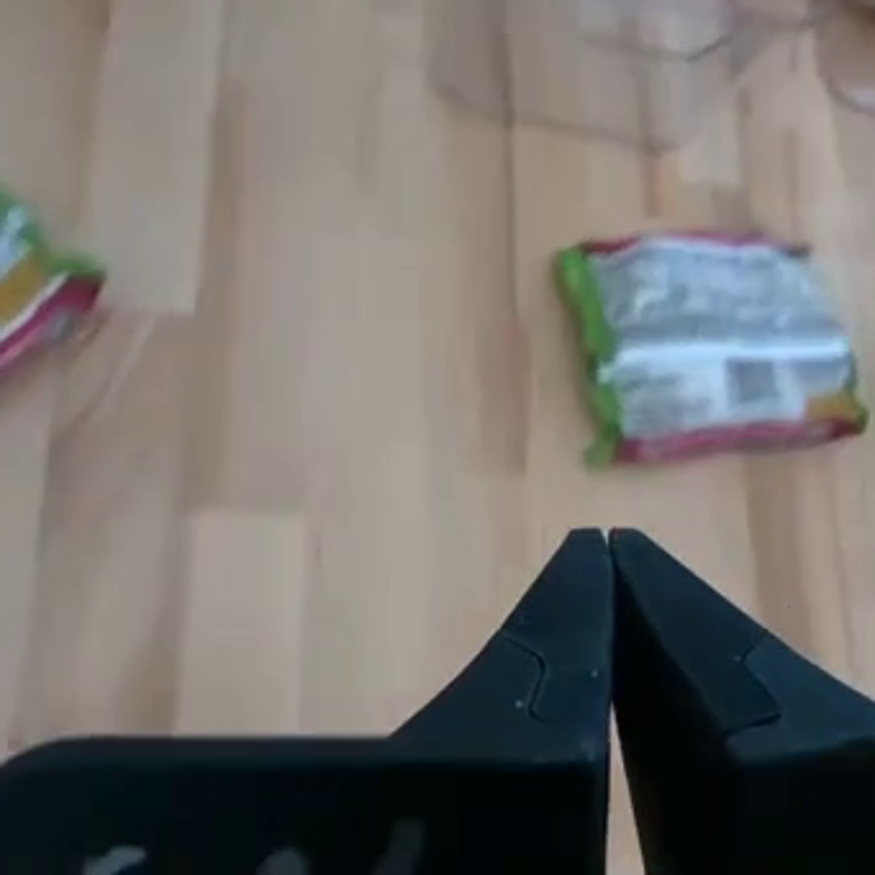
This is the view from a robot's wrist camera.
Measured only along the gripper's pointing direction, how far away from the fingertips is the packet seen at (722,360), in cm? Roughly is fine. 26 centimetres
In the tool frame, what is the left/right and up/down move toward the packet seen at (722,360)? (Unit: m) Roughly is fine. right 0.07 metres, then down 0.05 metres
